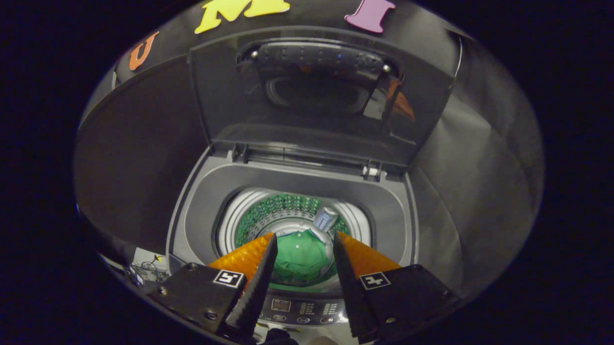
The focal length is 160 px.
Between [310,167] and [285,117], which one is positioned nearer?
[285,117]

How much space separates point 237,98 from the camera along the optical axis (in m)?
0.21

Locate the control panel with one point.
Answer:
(304,310)

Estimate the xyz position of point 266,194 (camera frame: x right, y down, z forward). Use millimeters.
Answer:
(-78, 50, 308)

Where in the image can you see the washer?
(296,186)

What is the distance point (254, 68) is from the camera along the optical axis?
16.7 cm

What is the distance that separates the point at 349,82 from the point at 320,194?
228mm

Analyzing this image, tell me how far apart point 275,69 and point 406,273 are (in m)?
0.27

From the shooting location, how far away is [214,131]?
0.26m

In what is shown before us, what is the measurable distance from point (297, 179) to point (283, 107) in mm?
142

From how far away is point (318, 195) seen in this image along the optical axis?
12.20 inches

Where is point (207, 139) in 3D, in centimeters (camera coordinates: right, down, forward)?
(-19.4, -7.5, 26.9)

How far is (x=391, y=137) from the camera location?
0.786 feet

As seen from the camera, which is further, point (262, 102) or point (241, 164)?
point (241, 164)

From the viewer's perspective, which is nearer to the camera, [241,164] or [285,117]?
[285,117]

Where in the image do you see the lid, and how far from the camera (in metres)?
[306,99], 0.206 metres

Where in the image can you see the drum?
(267,215)

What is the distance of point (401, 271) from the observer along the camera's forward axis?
64 mm

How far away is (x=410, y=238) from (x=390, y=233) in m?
0.04

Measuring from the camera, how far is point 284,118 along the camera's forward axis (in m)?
0.24

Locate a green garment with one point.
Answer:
(301, 257)

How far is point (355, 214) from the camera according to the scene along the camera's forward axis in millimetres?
302
